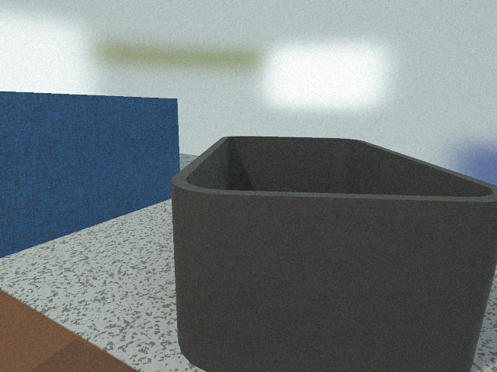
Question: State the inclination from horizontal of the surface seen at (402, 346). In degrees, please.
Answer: 90

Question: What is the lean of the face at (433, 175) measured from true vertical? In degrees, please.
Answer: 0

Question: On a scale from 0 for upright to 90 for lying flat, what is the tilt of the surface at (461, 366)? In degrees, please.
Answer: 0

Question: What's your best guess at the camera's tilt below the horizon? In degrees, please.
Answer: 15

